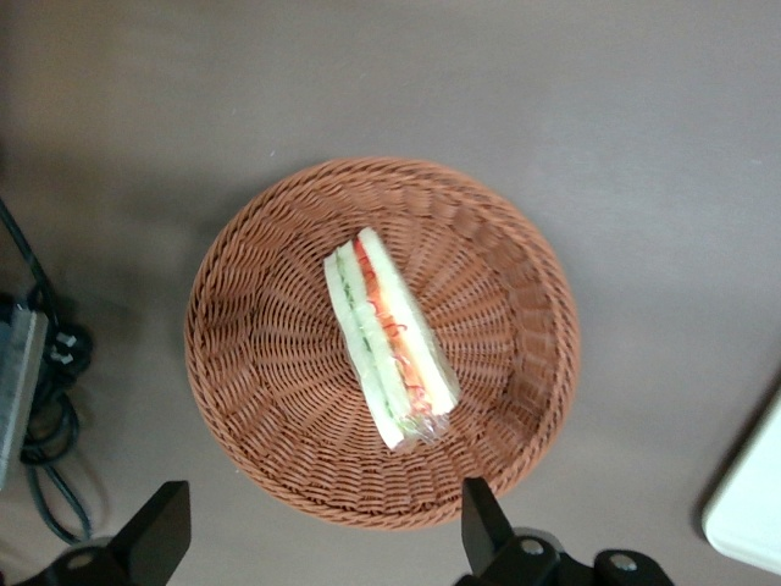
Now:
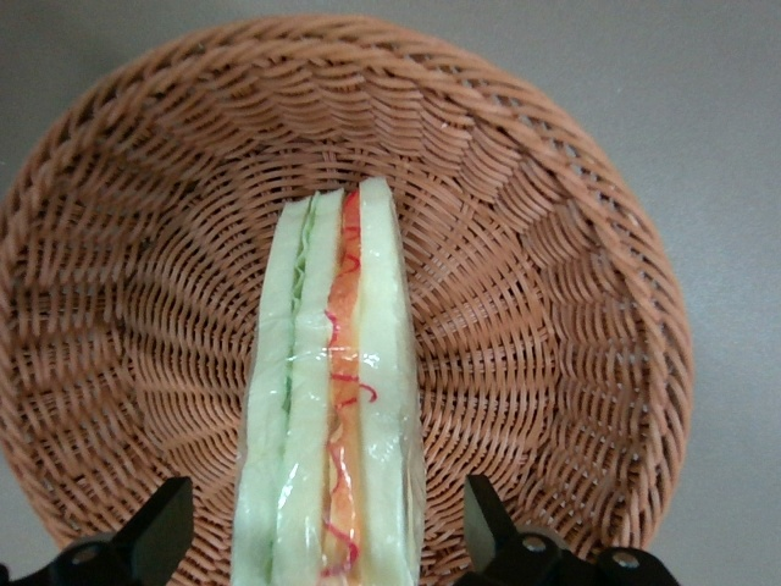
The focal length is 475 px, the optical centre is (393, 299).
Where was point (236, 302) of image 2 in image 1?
[314, 323]
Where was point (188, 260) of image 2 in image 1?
[280, 311]
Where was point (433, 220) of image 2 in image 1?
[402, 236]
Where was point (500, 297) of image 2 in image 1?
[454, 262]
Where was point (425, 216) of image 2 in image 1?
[397, 236]
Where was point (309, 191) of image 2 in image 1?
[332, 247]
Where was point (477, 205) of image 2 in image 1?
[422, 219]
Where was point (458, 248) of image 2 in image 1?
[421, 246]
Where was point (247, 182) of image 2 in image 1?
[297, 256]
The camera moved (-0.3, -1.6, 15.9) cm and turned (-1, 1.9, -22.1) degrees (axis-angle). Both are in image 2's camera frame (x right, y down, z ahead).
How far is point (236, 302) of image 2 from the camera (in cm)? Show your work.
In image 1: (314, 323)
Lens distortion: small
With the camera's turn undone = (314, 323) rotated by (1, -1.9, 22.1) degrees = (296, 280)
Shift in x = 296 - 236 = 60 px
Pixels from centre = 296 - 393 = -97 px
Depth = (focal length * move right - pixels from centre * move ahead) / shift = (475 * (-0.3) - (-97) * 15.9) / 60 = (-142.5 - (-1542.3)) / 60 = 1399.8 / 60 = 23.3 cm
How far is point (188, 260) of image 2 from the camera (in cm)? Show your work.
In image 1: (280, 311)
Lens distortion: small
With the camera's turn undone = (280, 311) rotated by (1, -1.9, 22.1) degrees = (269, 256)
Shift in x = 269 - 188 = 81 px
Pixels from centre = 269 - 393 = -124 px
Depth = (focal length * move right - pixels from centre * move ahead) / shift = (475 * (-0.3) - (-124) * 15.9) / 81 = (-142.5 - (-1971.6)) / 81 = 1829.1 / 81 = 22.6 cm
